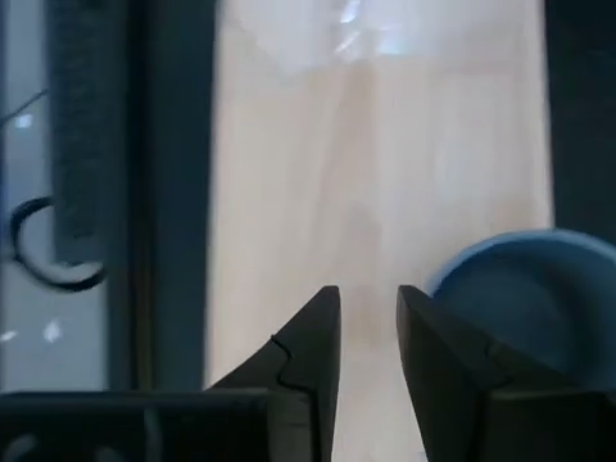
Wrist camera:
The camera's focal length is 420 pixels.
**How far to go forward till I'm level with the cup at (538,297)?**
97 millimeters

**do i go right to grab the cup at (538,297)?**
Yes

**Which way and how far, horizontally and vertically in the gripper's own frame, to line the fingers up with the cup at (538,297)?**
Right by 98 millimeters, down by 49 millimeters

